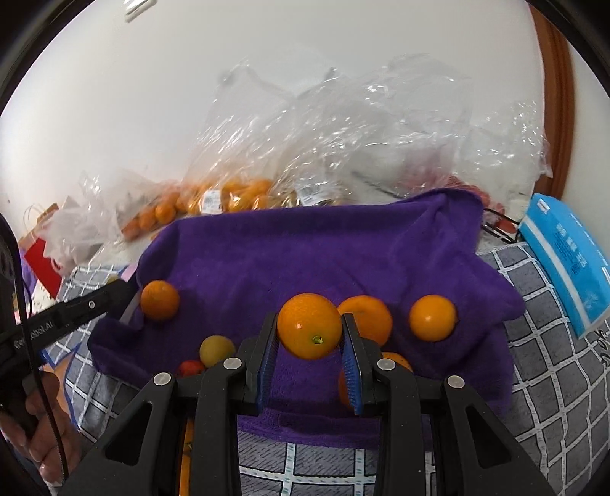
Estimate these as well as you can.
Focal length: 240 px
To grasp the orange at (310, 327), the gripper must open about 3.0cm.
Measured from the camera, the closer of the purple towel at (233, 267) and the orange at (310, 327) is the orange.
